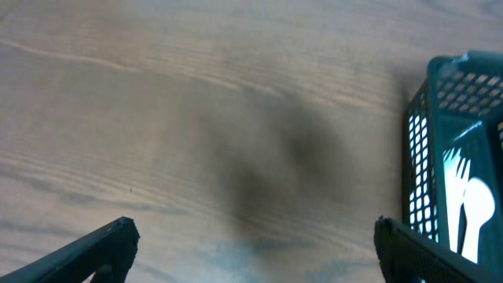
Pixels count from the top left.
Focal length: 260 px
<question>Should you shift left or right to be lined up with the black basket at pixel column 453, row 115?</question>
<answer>right</answer>
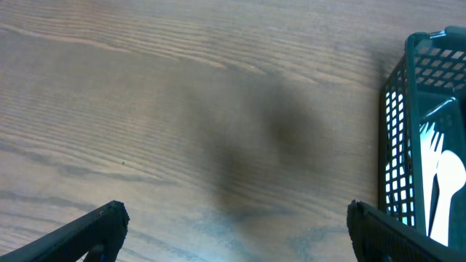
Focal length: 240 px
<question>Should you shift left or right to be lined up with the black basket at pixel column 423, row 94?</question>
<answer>right</answer>
